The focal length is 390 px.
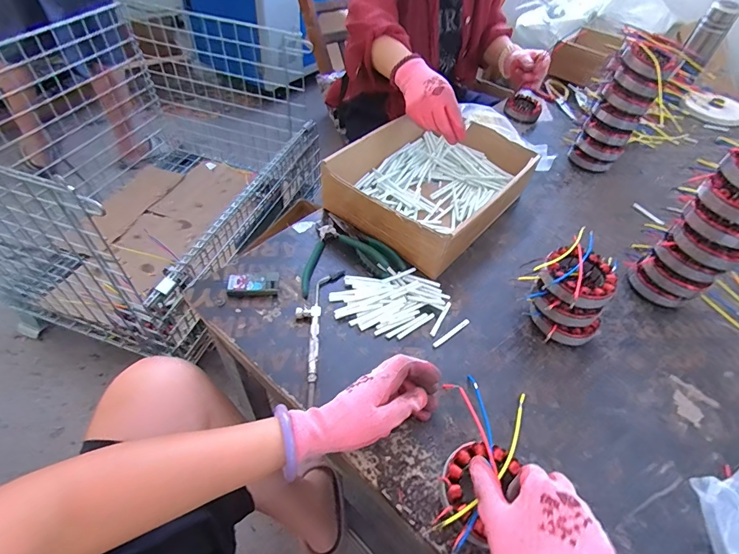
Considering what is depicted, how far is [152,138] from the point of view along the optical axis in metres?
1.374

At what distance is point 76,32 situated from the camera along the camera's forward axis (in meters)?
1.022

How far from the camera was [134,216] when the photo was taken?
118.5 centimetres

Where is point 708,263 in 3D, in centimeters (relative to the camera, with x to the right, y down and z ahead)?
(44.2, -1.7, 51.0)

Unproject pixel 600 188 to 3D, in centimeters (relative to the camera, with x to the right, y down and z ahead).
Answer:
(46.3, -17.8, 78.0)

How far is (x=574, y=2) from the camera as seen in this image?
128.5 centimetres

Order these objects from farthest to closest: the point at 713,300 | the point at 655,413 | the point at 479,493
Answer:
1. the point at 713,300
2. the point at 655,413
3. the point at 479,493

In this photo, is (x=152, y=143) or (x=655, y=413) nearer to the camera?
(x=655, y=413)

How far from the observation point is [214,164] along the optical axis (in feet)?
4.594

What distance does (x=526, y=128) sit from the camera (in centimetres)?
91.6

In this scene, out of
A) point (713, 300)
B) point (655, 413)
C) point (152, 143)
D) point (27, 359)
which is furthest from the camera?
point (152, 143)

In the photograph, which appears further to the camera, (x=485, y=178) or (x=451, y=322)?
(x=485, y=178)

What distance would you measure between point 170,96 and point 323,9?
0.597 m

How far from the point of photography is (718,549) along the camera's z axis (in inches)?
13.53

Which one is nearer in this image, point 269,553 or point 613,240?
point 613,240

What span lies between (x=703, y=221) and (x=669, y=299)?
0.132 meters

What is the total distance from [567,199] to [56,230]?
93.6 centimetres

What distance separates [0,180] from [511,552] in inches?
33.74

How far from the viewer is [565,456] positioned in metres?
0.435

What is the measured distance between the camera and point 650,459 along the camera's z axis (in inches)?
17.37

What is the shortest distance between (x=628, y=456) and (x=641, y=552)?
0.092m

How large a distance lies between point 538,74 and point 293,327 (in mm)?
766

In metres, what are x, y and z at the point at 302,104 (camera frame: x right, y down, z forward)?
(-0.224, -0.574, 1.287)
